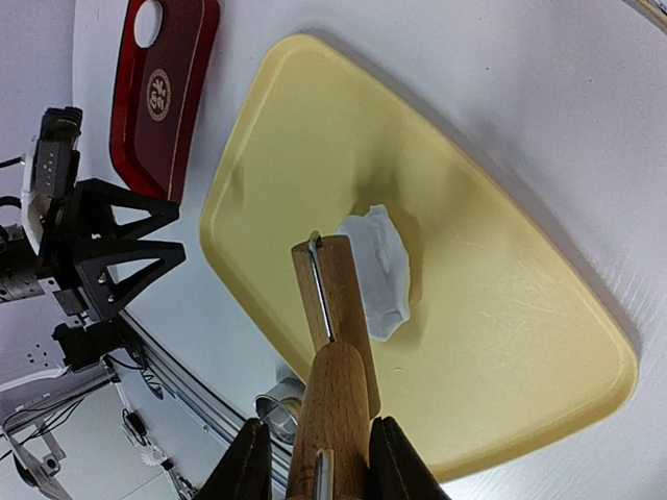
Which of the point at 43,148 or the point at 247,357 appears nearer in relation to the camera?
the point at 43,148

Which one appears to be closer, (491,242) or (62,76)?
(491,242)

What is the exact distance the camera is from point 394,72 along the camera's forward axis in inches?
7.11

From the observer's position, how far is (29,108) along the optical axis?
47.4 centimetres

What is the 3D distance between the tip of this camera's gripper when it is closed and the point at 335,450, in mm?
14

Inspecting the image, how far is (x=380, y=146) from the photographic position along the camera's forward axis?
199 millimetres

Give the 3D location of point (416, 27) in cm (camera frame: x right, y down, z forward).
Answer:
(4.9, -12.0, 16.4)

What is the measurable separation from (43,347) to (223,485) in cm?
60.5

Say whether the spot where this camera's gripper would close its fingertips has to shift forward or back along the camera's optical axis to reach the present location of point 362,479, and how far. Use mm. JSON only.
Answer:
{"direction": "back", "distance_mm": 22}

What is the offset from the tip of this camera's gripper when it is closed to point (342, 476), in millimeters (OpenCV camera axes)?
(1, 1, -22)

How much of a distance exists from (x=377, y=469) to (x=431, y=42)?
0.189 m

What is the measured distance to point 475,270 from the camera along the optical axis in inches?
7.35

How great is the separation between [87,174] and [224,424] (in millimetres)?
493

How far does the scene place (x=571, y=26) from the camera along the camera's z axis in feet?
0.385

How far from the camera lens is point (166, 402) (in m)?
0.582

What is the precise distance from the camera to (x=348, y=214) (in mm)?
228

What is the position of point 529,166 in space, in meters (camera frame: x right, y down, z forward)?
(0.100, -0.041, 0.154)

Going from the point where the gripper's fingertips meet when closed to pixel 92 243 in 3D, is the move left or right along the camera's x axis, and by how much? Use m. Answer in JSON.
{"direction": "left", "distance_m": 0.157}

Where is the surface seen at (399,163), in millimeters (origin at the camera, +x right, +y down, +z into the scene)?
(41, -49, 196)

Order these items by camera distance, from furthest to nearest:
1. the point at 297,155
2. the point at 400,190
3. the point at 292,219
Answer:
1. the point at 292,219
2. the point at 297,155
3. the point at 400,190

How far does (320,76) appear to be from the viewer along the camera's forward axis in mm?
208

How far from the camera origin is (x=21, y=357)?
40.4 cm

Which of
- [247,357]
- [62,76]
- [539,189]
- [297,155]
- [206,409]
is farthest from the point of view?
[62,76]

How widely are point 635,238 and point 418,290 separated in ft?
0.423

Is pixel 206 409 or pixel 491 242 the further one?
pixel 206 409

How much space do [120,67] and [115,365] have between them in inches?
28.47

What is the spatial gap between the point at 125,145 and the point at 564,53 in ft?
1.517
